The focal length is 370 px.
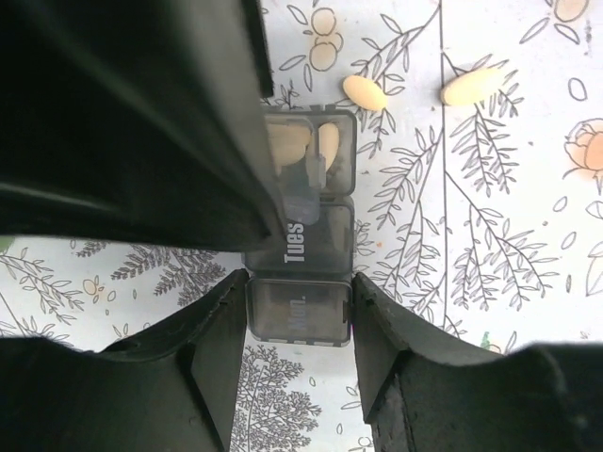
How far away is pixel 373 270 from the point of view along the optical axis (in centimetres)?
15.2

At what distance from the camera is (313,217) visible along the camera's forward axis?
12.0cm

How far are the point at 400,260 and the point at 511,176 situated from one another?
0.166ft

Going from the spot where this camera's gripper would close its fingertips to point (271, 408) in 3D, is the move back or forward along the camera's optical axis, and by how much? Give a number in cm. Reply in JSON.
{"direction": "forward", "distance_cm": 3.7}

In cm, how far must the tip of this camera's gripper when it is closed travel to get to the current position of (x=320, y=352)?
4.5

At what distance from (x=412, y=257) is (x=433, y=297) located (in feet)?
0.069

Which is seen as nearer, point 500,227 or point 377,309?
point 377,309

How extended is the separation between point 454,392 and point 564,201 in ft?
0.382

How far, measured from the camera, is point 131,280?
6.58 inches

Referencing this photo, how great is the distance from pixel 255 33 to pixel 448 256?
10.8 cm

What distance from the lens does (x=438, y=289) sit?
0.152 m

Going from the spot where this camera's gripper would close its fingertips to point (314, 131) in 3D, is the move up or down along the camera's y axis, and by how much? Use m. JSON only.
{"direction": "up", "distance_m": 0.048}

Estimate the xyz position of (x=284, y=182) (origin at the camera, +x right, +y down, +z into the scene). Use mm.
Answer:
(-6, -15, 116)

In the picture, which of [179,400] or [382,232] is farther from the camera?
[382,232]

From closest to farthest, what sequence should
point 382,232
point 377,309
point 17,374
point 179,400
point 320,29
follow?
point 17,374 → point 179,400 → point 377,309 → point 320,29 → point 382,232

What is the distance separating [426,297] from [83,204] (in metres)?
0.136

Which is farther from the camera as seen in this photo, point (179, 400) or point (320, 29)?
point (320, 29)

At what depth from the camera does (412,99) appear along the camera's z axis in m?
0.127

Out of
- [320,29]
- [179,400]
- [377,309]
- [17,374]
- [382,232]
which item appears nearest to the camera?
[17,374]

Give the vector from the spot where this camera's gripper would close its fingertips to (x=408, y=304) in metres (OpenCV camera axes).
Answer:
(0.047, 0.013, 0.007)

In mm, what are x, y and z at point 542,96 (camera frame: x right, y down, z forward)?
(80, -45, 122)

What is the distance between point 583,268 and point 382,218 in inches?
3.20

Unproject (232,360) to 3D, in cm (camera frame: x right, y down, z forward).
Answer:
(-2.2, 4.0, 11.2)

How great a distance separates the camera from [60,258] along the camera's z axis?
167 millimetres

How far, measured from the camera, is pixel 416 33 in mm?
119

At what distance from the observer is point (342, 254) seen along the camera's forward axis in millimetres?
124

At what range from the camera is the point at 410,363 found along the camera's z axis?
2.58 inches
